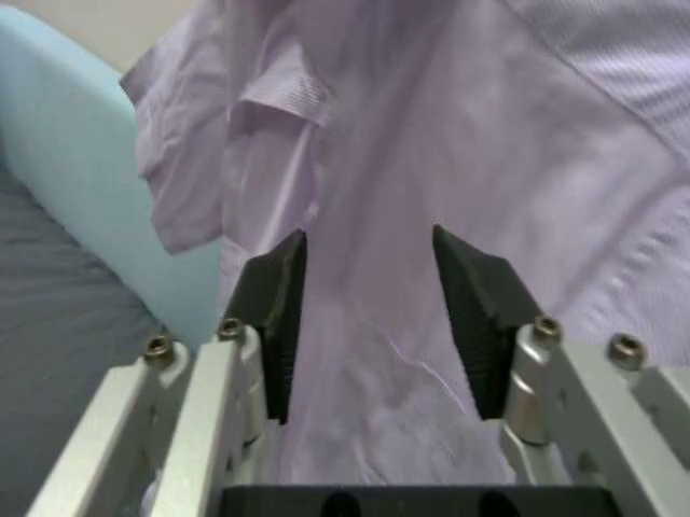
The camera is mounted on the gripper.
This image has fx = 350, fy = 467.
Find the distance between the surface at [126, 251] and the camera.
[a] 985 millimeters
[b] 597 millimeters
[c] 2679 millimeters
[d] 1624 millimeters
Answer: a
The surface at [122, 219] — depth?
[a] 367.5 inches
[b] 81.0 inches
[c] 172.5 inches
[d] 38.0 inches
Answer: d
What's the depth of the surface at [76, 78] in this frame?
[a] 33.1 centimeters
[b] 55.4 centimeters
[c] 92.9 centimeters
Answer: c
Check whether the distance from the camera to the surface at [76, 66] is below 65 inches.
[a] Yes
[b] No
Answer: a
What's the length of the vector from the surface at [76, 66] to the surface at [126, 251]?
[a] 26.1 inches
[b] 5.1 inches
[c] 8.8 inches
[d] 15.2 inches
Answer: d
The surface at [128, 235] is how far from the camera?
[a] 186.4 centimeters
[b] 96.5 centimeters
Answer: b
